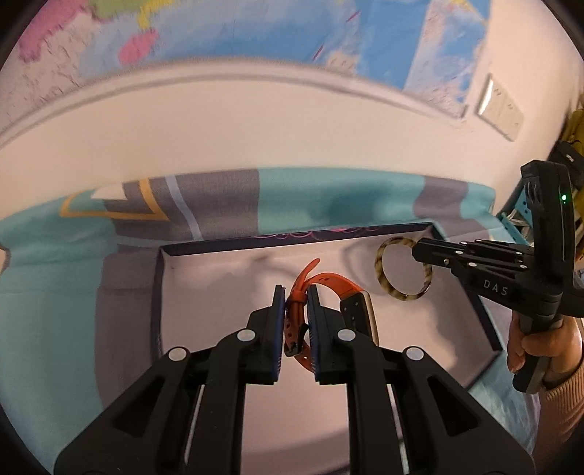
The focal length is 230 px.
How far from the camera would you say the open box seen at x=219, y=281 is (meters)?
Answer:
That's 0.175 m.
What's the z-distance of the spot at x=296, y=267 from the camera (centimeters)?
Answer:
19.7 cm from the camera.
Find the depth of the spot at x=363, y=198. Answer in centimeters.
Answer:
27.5 cm, roughly.
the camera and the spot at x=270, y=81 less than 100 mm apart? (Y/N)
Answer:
N
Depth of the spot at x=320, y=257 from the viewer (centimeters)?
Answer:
The camera is 20.9 cm from the spot at x=320, y=257.
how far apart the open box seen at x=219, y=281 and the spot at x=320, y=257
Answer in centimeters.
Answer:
Approximately 9.4 cm.
